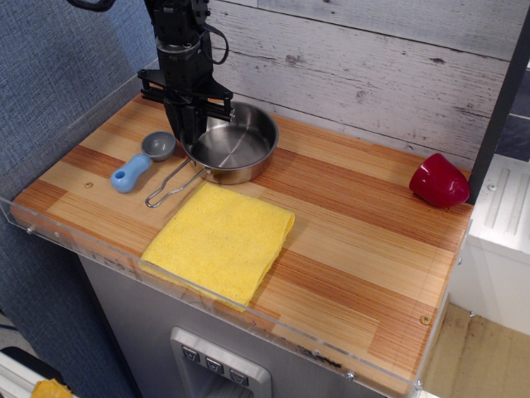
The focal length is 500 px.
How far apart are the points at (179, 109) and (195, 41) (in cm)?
7.9
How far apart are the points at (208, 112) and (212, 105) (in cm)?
0.8
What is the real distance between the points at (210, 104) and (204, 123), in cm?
3.8
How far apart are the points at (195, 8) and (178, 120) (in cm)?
12.5
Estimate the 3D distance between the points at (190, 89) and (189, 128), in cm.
4.6
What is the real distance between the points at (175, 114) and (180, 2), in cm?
11.2
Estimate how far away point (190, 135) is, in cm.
51.6
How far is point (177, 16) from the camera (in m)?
0.425
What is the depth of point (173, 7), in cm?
42.8
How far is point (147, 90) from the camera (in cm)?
51.0
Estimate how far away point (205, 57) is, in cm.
48.5
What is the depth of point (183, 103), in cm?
50.0
